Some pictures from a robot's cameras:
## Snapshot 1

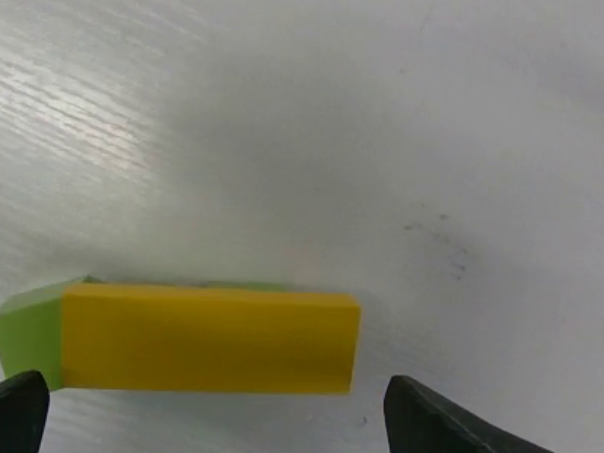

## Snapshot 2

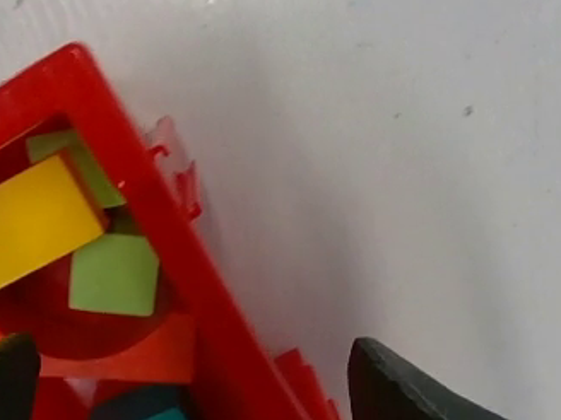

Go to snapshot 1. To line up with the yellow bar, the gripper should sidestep left.
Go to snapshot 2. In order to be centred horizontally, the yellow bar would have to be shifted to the right.
